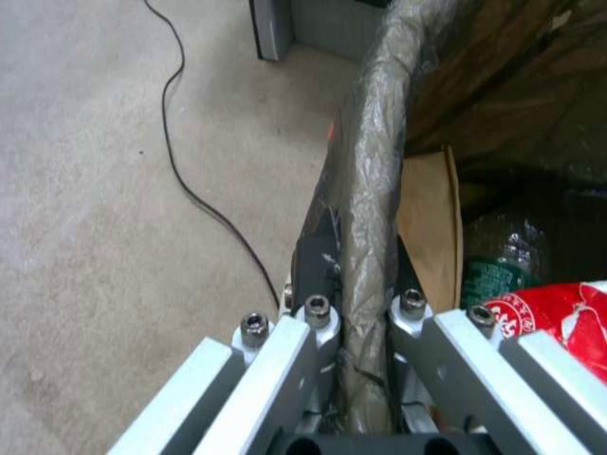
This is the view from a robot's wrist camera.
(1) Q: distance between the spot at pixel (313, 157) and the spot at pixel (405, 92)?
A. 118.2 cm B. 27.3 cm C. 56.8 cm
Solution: C.
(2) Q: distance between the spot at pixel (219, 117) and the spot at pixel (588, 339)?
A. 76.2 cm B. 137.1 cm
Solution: A.
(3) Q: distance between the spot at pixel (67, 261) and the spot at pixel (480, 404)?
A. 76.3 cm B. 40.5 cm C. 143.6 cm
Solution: A.
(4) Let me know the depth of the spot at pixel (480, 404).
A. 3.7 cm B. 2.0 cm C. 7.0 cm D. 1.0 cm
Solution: C.
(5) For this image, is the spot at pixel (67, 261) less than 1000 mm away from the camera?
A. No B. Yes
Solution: B.
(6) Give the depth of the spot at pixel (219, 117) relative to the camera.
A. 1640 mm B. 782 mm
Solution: B.
